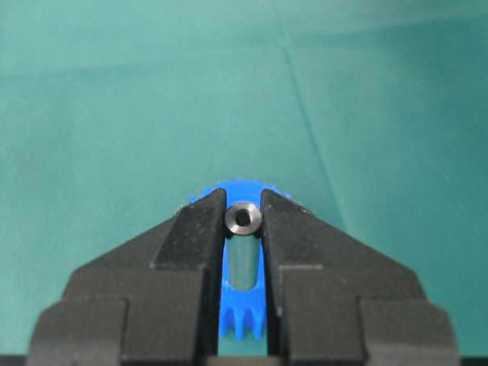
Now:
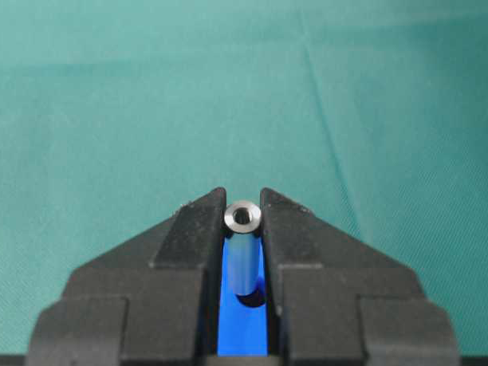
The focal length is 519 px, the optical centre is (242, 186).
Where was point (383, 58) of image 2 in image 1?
[354, 59]
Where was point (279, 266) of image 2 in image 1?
on the gripper
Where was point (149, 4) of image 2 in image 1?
[150, 15]
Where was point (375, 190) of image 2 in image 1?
[347, 170]
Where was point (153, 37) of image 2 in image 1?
[155, 43]
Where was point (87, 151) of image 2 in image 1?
[101, 142]
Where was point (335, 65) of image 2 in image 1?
[313, 66]
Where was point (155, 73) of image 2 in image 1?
[157, 75]
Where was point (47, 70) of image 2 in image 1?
[64, 74]
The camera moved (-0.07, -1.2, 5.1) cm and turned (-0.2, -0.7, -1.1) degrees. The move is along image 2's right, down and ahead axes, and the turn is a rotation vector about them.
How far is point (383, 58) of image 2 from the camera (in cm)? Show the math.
In image 1: (354, 59)
Lens distortion: small
Corrected for the turn = (354, 59) rotated by (0.2, 0.7, 1.1) degrees = (363, 59)
Parallax in x = 363 - 383 = -20 px
Pixels from centre = 363 - 242 = 121 px
Depth = (focal length * move right - pixels from centre * move ahead) / parallax = (519 * (-0.07) - 121 * 5.1) / (-20) = (-36.33 - 617.1) / (-20) = -653.43 / (-20) = 32.7 cm
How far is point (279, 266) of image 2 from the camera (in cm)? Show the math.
In image 1: it moves with the camera, so can't triangulate
Depth ≈ 10.2 cm
